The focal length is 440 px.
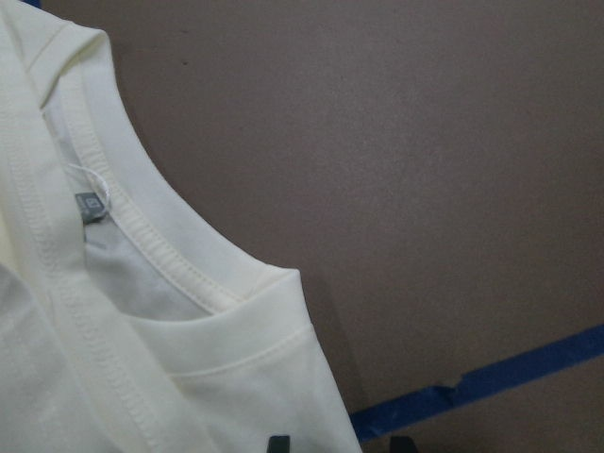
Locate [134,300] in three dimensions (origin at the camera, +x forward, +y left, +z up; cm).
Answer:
(18.0, 6.9, -3.1)

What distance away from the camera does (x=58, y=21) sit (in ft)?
0.772

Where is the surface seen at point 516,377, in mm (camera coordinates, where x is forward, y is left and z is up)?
(161, -79, -56)

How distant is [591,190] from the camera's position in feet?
0.606

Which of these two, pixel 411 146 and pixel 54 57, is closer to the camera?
pixel 411 146

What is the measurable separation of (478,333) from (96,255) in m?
0.160

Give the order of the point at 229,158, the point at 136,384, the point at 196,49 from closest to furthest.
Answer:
the point at 136,384 → the point at 229,158 → the point at 196,49

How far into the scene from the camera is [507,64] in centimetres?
21.1

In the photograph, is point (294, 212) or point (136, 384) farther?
point (294, 212)

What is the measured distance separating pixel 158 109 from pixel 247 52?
0.178ft

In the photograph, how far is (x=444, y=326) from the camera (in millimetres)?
169

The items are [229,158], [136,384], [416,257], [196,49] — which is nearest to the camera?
[136,384]

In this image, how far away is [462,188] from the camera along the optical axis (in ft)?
0.620

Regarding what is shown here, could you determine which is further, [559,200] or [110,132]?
[110,132]

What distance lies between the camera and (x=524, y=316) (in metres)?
0.168

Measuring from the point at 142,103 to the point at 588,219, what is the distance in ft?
0.688

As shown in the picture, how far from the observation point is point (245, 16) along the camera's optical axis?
9.18 inches

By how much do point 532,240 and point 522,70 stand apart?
87 mm

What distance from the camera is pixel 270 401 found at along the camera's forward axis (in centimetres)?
15.7

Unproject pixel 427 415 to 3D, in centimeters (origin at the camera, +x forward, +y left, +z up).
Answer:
(15.8, -4.5, -6.9)

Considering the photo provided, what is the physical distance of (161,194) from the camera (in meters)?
0.197

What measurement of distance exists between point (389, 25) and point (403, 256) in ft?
0.404

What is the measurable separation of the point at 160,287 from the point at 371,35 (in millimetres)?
160
